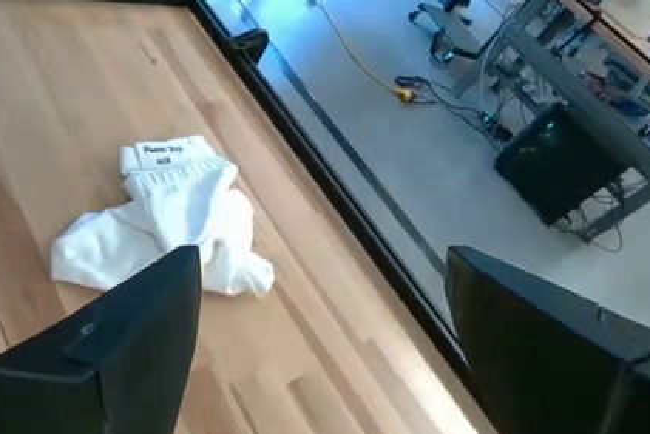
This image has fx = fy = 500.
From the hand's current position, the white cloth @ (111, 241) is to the left.
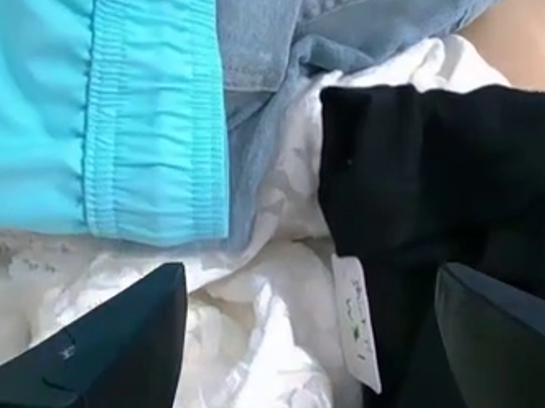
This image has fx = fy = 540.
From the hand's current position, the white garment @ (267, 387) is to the left.
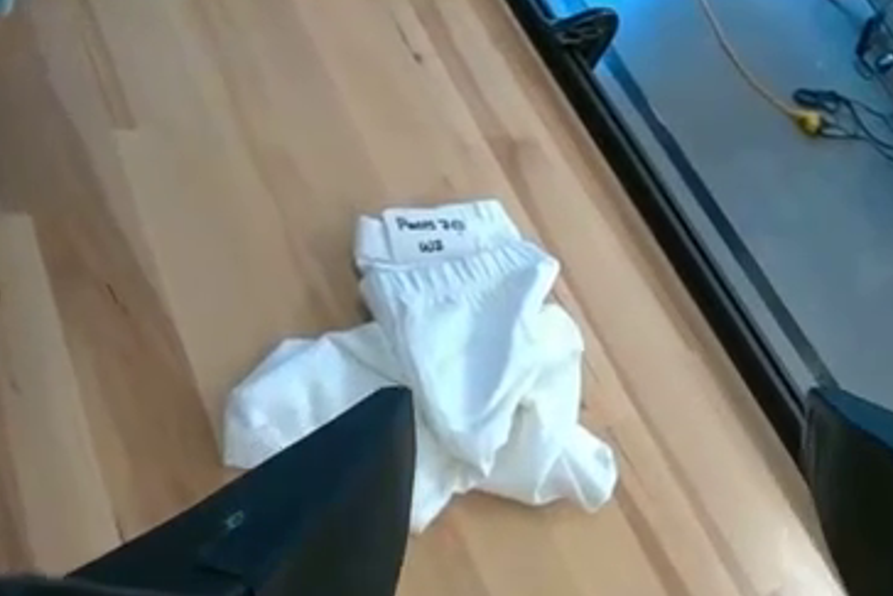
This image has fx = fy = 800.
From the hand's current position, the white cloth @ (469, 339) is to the left.
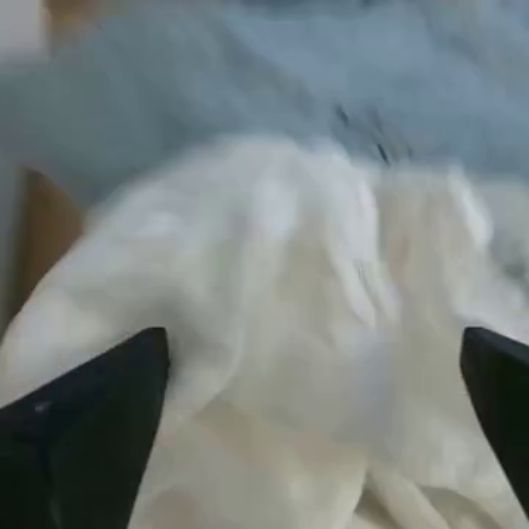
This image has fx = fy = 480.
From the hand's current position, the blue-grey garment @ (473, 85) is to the right.
